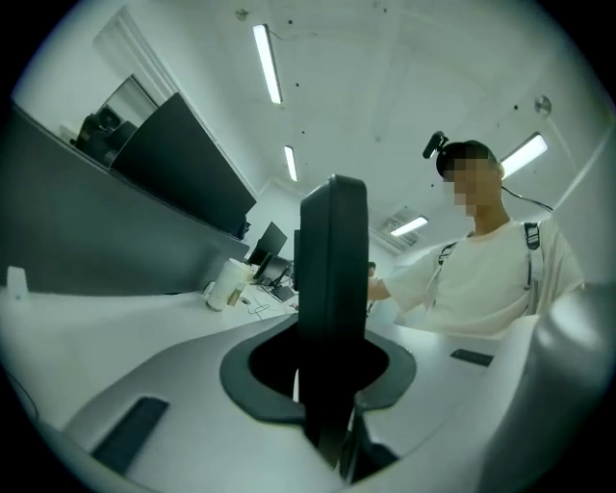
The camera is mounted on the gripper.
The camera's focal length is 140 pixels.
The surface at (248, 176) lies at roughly 12.2 ft from the camera.
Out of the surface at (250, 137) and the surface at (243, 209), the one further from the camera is the surface at (250, 137).
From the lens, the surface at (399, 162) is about 7.9 ft away.
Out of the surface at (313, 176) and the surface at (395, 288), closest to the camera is the surface at (395, 288).
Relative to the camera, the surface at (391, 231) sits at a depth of 13.5 ft.
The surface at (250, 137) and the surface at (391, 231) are 15.4 ft apart.
